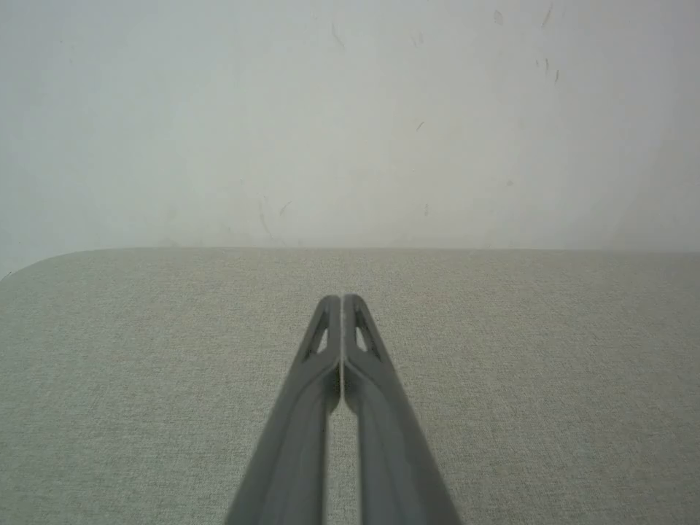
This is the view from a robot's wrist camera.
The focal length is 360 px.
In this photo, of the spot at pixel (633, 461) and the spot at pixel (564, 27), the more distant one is the spot at pixel (564, 27).
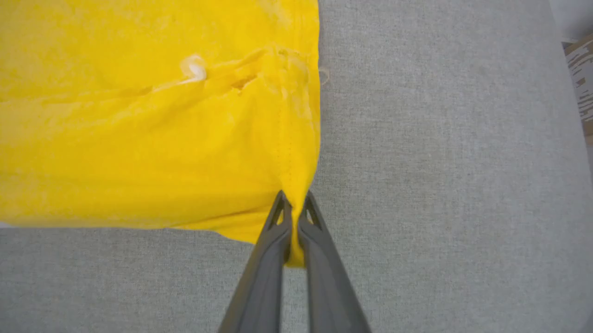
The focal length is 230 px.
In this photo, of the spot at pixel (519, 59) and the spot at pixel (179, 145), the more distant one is the spot at pixel (519, 59).
